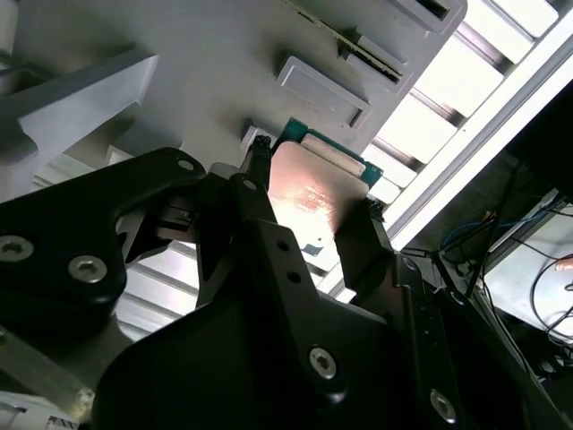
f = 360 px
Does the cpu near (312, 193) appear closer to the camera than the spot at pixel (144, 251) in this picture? no
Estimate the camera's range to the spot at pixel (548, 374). ~64.1 in
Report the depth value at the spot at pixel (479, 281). ~43.6 in
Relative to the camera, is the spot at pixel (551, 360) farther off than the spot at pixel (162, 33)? yes
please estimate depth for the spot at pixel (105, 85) ~6.3 in
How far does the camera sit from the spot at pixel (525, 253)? ~46.3 in
